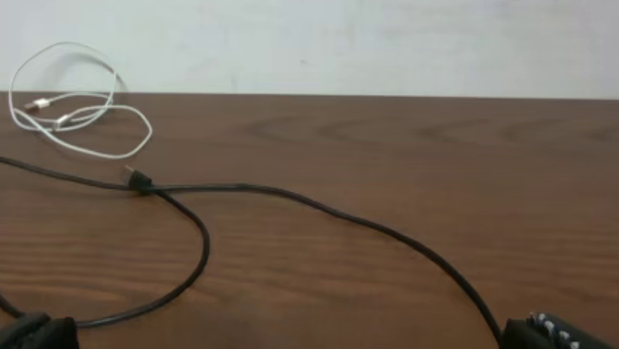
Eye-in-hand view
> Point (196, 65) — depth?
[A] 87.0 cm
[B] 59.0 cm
B
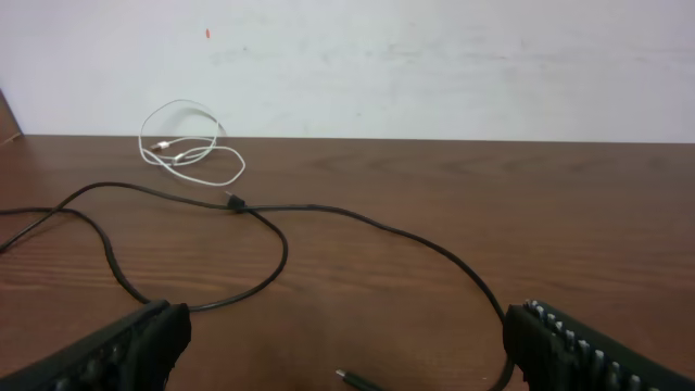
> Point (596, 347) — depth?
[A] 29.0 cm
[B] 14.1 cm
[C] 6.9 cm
C
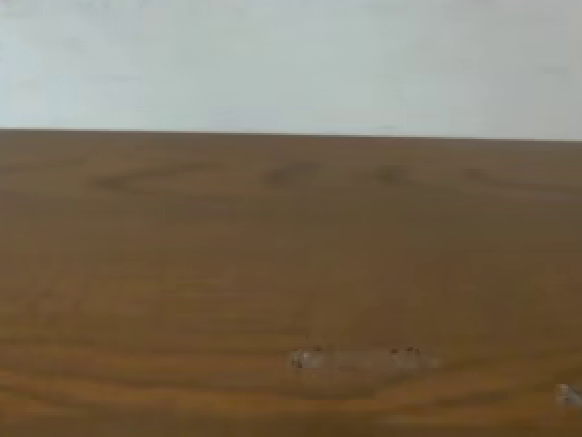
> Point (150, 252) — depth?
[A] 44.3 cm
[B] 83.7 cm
A
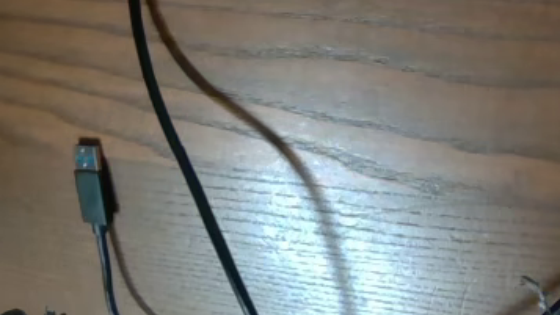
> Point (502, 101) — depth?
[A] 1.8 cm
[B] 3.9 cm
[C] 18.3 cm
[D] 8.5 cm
C
